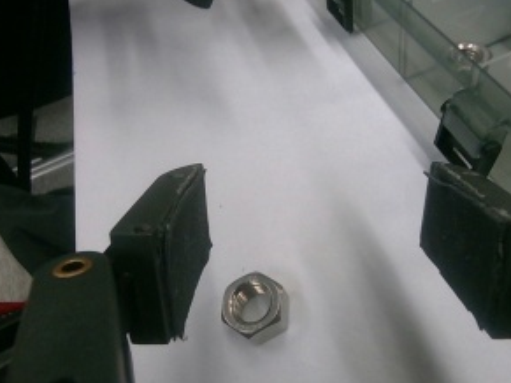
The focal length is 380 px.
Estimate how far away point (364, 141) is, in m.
0.172
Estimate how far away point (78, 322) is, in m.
0.058
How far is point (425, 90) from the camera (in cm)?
16.7
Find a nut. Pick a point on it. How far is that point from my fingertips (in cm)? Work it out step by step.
Where the fingertips would meet: at (319, 224), depth ~ 11.2 cm
Nut: at (255, 301), depth ~ 13.9 cm
Ahead = object depth - fingertip depth = 13.9 - 11.2 = 2.7 cm
Right of the fingertips ~ -2.1 cm
Down from the fingertips ~ 3.0 cm
Straight-line distance = sqrt(ahead**2 + right**2 + down**2) = sqrt(2.7**2 + (-2.1)**2 + 3.0**2) = 4.5 cm
